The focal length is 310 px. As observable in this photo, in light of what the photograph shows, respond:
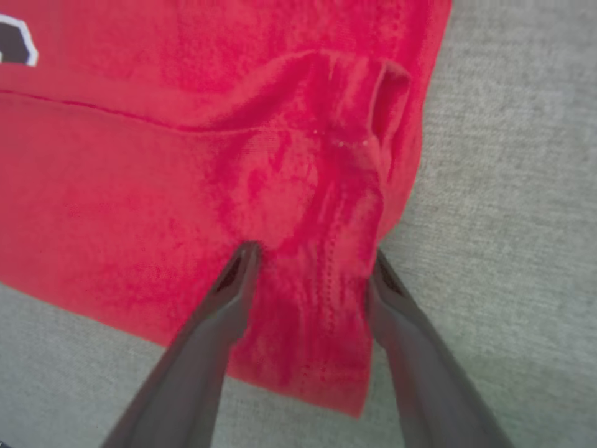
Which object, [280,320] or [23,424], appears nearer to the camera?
[280,320]

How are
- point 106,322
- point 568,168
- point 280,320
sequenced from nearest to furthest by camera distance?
point 568,168, point 280,320, point 106,322

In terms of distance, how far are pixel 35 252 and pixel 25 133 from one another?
49 mm

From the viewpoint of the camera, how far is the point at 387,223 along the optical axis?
8.8 cm

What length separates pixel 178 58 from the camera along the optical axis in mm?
96

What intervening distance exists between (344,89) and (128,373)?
139 mm

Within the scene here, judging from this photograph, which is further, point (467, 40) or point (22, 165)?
point (22, 165)

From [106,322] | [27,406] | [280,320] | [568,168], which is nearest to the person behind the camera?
[568,168]

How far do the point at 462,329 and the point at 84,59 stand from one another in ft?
0.505

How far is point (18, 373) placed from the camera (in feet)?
0.493

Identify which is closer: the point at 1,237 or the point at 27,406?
the point at 1,237

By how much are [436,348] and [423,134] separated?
54 mm

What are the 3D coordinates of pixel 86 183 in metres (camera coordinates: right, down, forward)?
(-0.080, -0.015, 0.113)

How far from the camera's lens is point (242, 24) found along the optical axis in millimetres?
89

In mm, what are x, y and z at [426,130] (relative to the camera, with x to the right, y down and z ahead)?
(35, -25, 83)

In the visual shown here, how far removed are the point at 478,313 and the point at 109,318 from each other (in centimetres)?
13.4

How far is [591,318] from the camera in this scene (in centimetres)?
8.0

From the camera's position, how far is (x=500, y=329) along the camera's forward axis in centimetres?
8.7

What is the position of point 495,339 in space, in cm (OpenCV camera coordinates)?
(5.7, 3.3, 8.7)

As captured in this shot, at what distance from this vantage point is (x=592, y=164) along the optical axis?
75 mm

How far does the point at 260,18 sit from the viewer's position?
0.289 ft

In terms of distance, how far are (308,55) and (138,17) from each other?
61mm

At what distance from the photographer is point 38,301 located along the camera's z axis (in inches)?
5.30
